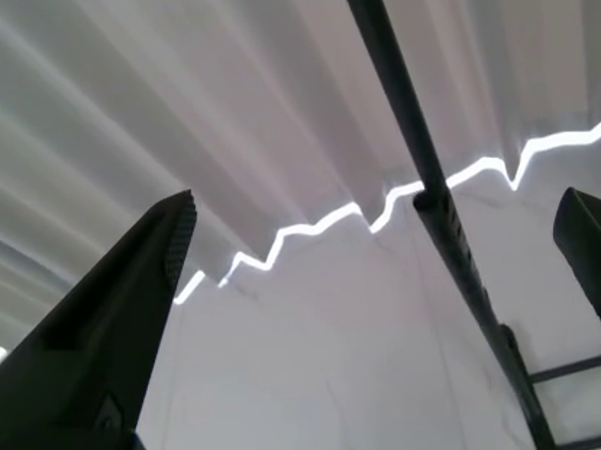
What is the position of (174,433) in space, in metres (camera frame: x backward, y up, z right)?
(-1.322, -0.577, -0.344)

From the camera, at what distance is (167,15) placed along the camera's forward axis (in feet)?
3.124

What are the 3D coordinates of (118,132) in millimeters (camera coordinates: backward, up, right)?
(-1144, 221, -432)

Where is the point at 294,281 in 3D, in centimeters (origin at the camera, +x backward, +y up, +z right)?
(-143.0, -17.3, -1.4)

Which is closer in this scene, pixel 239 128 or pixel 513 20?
pixel 513 20

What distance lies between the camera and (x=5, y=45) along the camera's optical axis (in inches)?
38.29

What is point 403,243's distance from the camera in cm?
132.6

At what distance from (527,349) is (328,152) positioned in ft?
2.187

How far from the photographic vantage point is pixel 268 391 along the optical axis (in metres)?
1.258

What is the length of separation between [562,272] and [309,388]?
68.7 centimetres

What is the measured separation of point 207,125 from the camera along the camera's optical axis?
3.816 ft

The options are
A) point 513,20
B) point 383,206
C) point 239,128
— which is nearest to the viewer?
point 513,20

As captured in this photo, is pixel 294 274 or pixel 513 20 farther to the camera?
pixel 294 274

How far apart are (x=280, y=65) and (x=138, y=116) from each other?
14.11 inches

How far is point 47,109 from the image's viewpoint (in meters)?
1.080

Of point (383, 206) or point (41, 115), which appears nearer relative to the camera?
point (41, 115)

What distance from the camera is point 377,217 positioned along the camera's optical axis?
139.7cm

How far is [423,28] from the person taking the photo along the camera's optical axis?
99.7cm

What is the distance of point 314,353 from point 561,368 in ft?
1.965

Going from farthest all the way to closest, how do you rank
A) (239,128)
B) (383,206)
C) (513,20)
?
(383,206) → (239,128) → (513,20)

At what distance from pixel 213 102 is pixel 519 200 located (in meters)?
0.837

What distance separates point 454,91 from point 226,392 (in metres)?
1.006

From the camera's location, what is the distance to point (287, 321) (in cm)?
135.8
